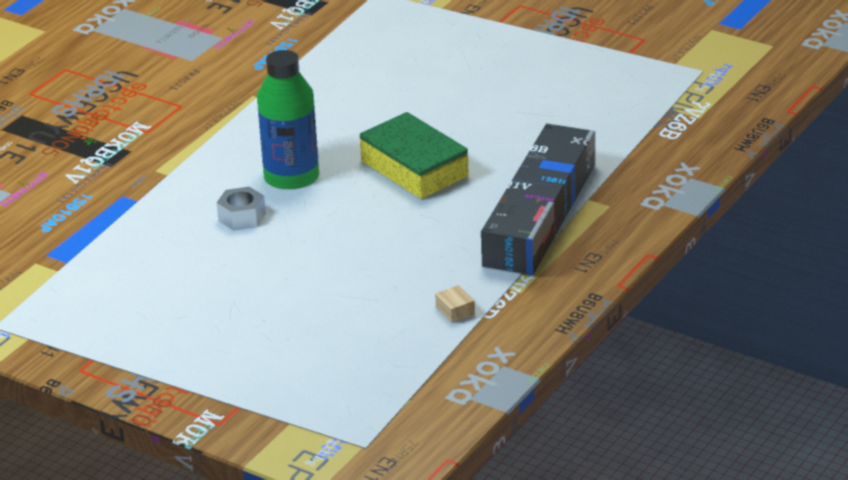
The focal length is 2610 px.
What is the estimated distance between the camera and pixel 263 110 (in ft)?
7.868

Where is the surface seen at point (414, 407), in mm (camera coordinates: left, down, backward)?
(8, 138, -2158)

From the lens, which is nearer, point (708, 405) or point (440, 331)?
point (440, 331)

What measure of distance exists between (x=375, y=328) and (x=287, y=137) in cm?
24.5

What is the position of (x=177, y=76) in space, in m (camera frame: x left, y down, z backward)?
(0.247, -0.164, -2.620)

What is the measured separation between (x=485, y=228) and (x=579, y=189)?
14.5 centimetres

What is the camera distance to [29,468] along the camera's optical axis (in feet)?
10.511

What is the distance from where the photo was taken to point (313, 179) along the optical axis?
244.3 cm

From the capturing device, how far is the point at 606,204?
2.398 m

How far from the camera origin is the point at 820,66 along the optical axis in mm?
2587

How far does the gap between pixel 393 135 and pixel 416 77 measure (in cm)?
16.4

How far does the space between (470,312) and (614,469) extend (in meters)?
0.946

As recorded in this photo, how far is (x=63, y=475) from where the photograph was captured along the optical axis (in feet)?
10.466

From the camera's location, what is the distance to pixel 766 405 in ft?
10.666

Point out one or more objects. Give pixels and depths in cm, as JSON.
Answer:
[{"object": "sponge", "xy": [414, 155], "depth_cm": 241.8}, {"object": "nut", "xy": [241, 208], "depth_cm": 237.6}]

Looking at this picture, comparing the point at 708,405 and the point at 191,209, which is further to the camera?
the point at 708,405

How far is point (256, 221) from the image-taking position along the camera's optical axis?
7.818 ft

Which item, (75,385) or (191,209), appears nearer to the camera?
(75,385)
